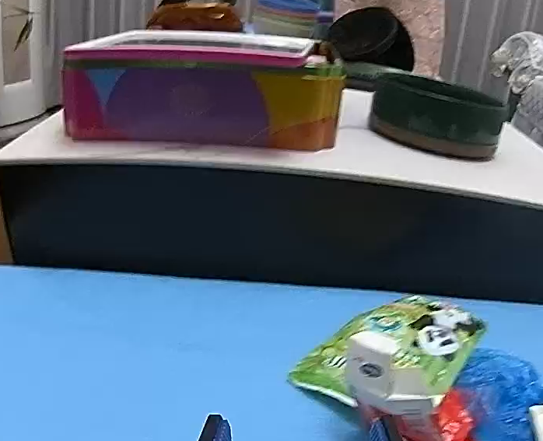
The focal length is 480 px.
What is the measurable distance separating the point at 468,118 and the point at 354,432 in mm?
309

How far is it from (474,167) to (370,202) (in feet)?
0.423

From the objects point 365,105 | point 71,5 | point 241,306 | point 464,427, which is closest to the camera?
point 464,427

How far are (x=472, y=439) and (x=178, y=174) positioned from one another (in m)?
0.283

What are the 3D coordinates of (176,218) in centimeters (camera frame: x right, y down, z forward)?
(-7.7, -0.3, 38.6)

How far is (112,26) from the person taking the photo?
2018 mm

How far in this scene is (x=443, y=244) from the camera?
1.262ft

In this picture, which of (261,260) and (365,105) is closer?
(261,260)

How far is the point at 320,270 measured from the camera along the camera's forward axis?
0.400 metres

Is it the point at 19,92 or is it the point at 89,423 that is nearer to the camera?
the point at 89,423

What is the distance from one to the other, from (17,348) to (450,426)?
296 mm

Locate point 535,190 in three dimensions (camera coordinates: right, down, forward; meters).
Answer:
(0.242, -0.036, 0.397)

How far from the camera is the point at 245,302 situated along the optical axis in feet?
1.219

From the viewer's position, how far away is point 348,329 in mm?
337

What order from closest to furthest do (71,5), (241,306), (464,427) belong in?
(464,427) → (241,306) → (71,5)

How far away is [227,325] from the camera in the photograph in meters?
0.346

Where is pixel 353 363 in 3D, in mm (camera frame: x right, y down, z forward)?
(43, 75, 242)

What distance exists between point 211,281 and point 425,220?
0.184m

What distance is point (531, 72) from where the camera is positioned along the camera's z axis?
59.68 inches

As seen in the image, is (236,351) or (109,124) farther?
(109,124)

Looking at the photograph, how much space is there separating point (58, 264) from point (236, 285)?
169mm

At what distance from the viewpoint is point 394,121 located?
0.448m

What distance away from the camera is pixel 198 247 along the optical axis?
396mm
